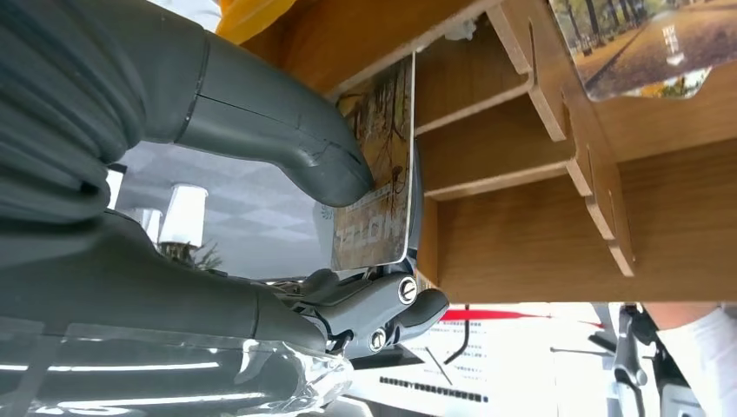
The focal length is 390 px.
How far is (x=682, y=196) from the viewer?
0.156 meters

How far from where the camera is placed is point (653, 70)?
5.32 inches

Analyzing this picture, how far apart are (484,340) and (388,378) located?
4.328ft

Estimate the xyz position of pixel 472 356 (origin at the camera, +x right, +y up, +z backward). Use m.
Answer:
(1.203, -1.757, -4.522)

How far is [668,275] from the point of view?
154 millimetres

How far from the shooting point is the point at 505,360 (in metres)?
4.318

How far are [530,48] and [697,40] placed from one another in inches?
2.41

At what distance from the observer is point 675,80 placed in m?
0.136

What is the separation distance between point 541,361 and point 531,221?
472.8cm

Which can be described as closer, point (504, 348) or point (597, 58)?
point (597, 58)

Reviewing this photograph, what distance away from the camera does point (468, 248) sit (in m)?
0.234

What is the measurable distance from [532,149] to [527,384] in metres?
4.748

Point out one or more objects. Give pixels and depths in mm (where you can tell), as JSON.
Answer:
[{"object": "box", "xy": [538, 226], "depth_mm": 206}, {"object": "room key card", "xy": [382, 165]}]

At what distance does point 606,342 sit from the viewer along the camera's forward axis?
2702mm

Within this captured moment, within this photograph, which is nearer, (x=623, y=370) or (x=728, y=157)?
(x=728, y=157)

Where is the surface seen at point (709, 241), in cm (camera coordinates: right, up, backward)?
(13.0, -1.3, -14.7)

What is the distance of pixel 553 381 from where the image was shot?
4203 mm

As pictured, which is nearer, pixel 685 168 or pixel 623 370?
pixel 685 168
